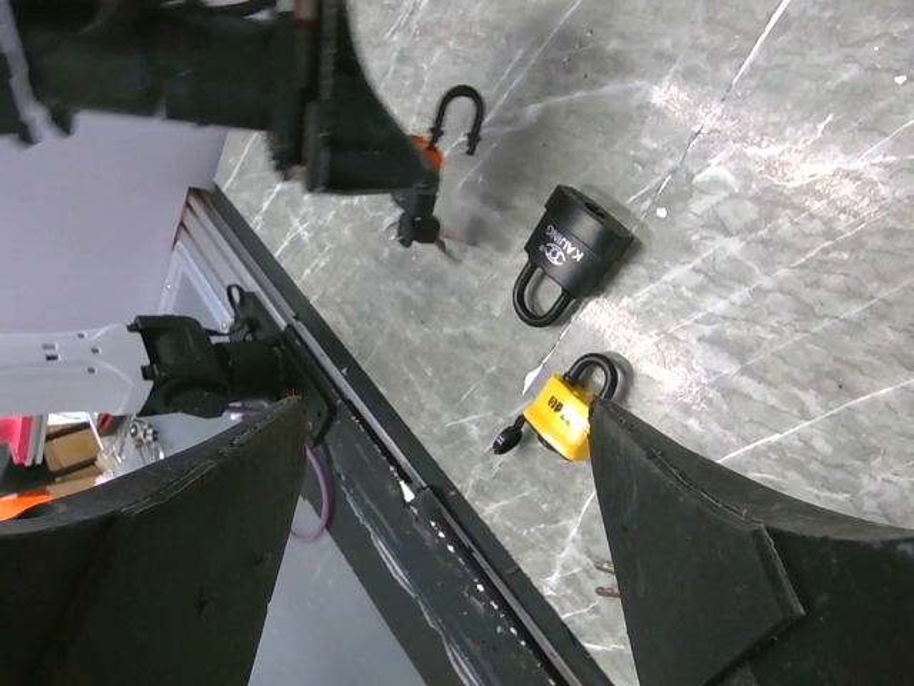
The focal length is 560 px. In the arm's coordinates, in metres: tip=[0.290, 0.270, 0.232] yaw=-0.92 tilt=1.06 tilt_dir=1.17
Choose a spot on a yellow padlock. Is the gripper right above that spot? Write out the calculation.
Yellow padlock: at (557, 415)
Going straight down, the gripper lands at: (718, 369)
Offset right in the picture ≈ -0.087 m
Offset up in the picture ≈ -0.030 m
Picture right, in the arm's axes = (cos(yaw), sin(yaw)) = (cos(-0.92), sin(-0.92)) = (0.606, -0.796)
Picture up, in the arm's axes = (-sin(yaw), cos(yaw)) = (0.796, 0.606)
Move = offset right × picture right + offset up × picture up = -0.087 × (0.606, -0.796) + (-0.030) × (0.796, 0.606) = (-0.077, 0.051) m
Target = tip + move = (0.290, 0.270) + (-0.077, 0.051) = (0.213, 0.321) m
Distance to move = √((-0.077)² + 0.051²) = 0.092 m
Lined up (within 0.02 m)? 0.092 ≥ 0.02, so no
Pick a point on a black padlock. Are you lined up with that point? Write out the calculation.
Black padlock: at (579, 239)
Going straight down, the gripper lands at: (718, 369)
Offset right in the picture ≈ -0.071 m
Offset up in the picture ≈ 0.077 m
Picture right, in the arm's axes = (cos(yaw), sin(yaw)) = (cos(-0.92), sin(-0.92)) = (0.606, -0.796)
Picture up, in the arm's axes = (-sin(yaw), cos(yaw)) = (0.796, 0.606)
Move = offset right × picture right + offset up × picture up = -0.071 × (0.606, -0.796) + 0.077 × (0.796, 0.606) = (0.018, 0.103) m
Target = tip + move = (0.290, 0.270) + (0.018, 0.103) = (0.308, 0.373) m
Distance to move = √(0.018² + 0.103²) = 0.105 m
Lined up (within 0.02 m)? 0.105 ≥ 0.02, so no
